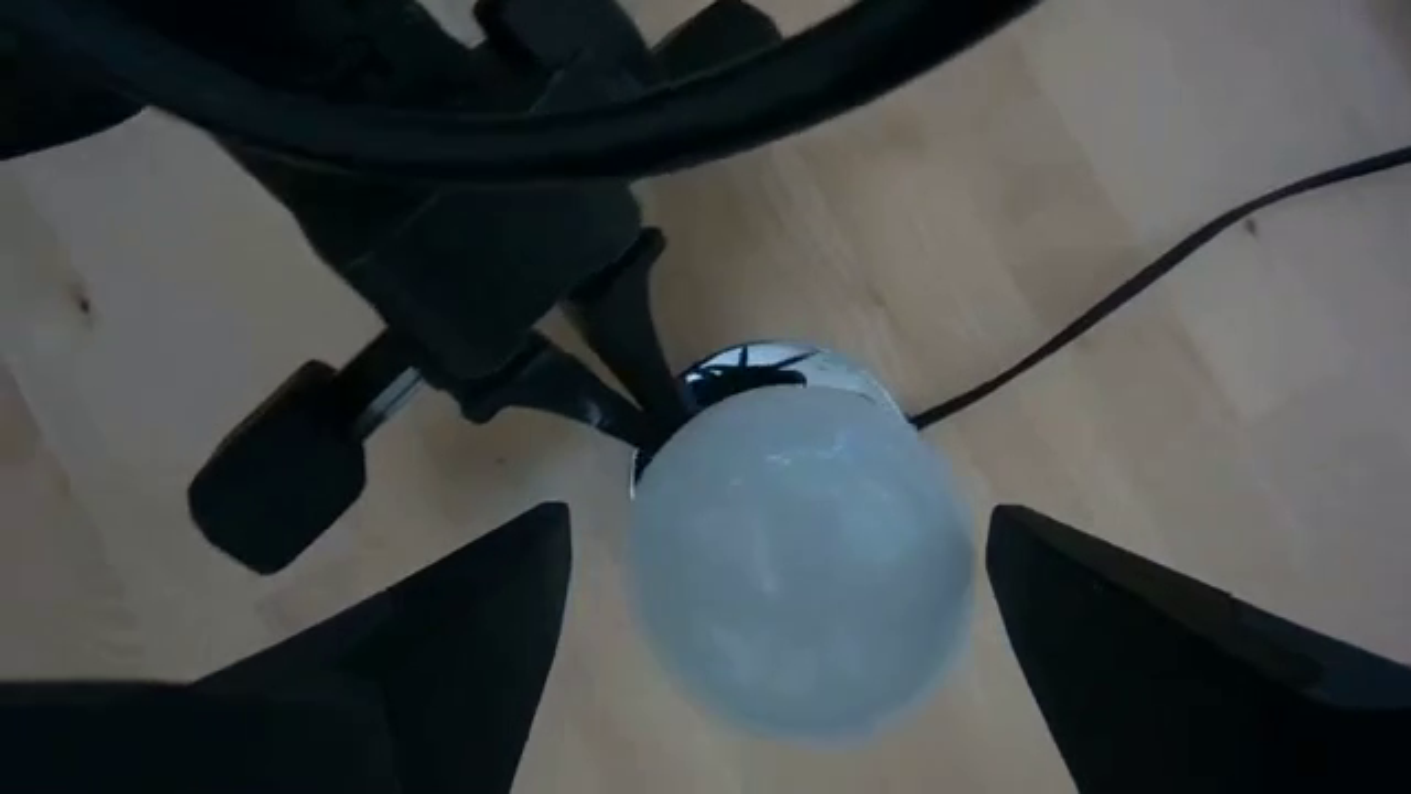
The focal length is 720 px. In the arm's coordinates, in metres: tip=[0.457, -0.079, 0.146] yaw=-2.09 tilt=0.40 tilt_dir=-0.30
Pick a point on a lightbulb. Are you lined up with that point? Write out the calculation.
Lightbulb: at (801, 552)
Where the gripper would land: (779, 522)
Offset right in the image ≈ 0.003 m
Offset up in the image ≈ -0.004 m
Image right, in the arm's axes = (cos(yaw), sin(yaw)) = (cos(-2.09), sin(-2.09)) = (-0.496, -0.868)
Image up, in the arm's axes = (-sin(yaw), cos(yaw)) = (0.868, -0.496)
Move = offset right × image right + offset up × image up = 0.003 × (-0.496, -0.868) + (-0.004) × (0.868, -0.496) = (-0.005, -0.001) m
Goal = tip + move = (0.457, -0.079) + (-0.005, -0.001) = (0.452, -0.080) m
Distance to move = √((-0.005)² + (-0.001)²) = 0.005 m
Lined up (within 0.02 m)? 0.005 < 0.02, so yes
